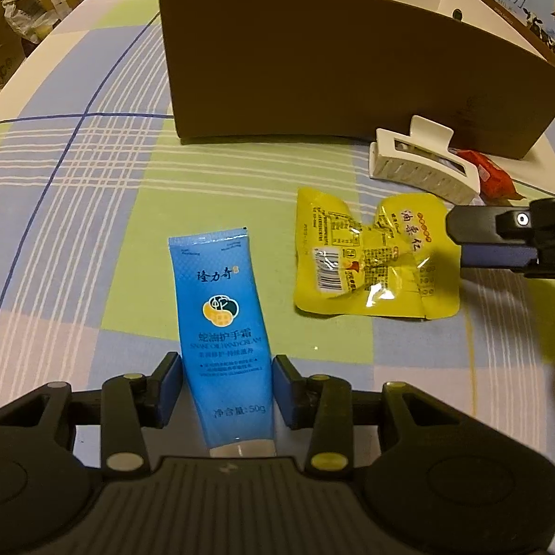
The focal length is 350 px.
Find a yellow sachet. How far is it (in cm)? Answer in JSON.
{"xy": [399, 265], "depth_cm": 18.6}
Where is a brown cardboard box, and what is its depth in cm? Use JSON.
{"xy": [264, 57], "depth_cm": 17.7}
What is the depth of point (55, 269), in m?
0.196
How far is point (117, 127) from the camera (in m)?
0.249
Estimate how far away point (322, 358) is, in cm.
17.7
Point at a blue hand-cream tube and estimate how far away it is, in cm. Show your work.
Pixel: (220, 319)
Opposite edges: (182, 351), (267, 340)
Span in pixels = √((267 − 182)² + (351 − 340)²) = 86 px
Real span ≈ 3.8 cm
Distance = focal length × real span / span in pixels = 350 × 3.8 / 86 = 15.5 cm
